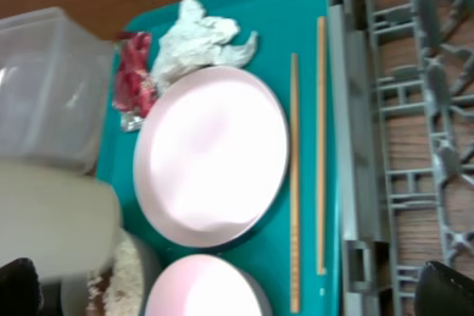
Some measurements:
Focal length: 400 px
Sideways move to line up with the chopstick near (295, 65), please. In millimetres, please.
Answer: right 67 mm
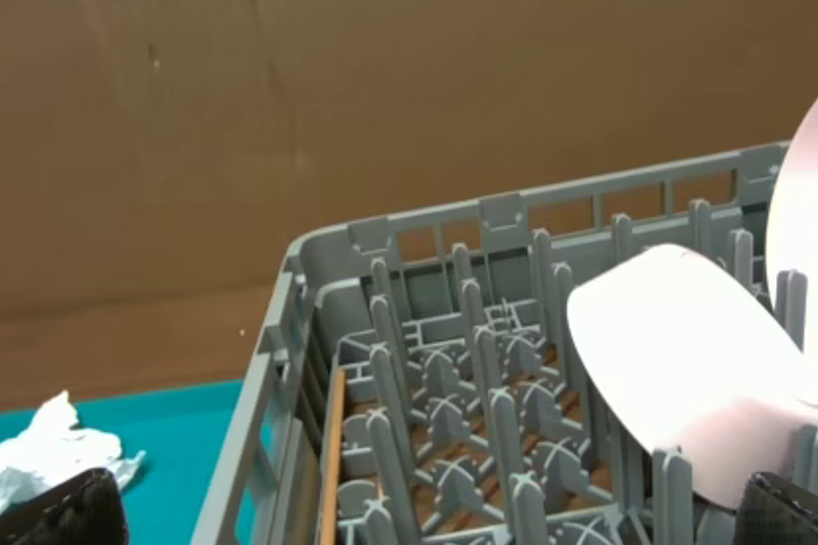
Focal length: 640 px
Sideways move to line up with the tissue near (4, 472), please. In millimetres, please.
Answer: left 254 mm
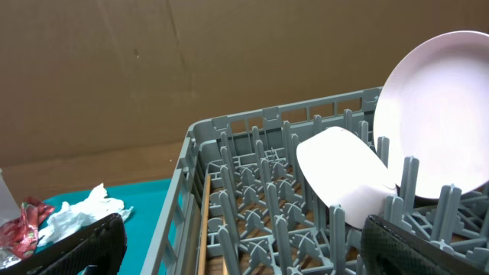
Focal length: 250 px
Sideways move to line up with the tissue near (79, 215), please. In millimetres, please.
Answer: left 244 mm
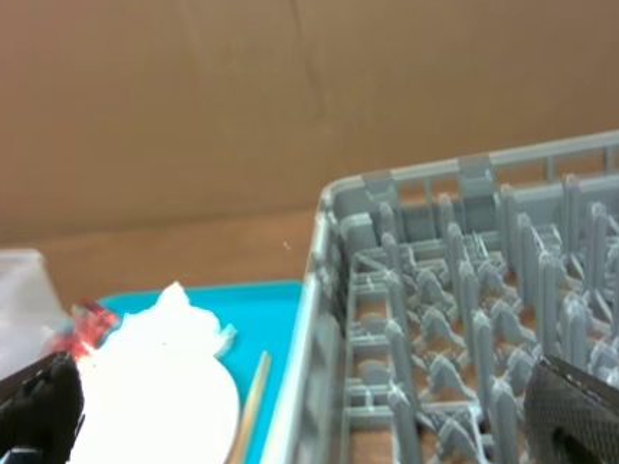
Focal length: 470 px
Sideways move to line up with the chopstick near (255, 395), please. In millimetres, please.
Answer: left 39 mm
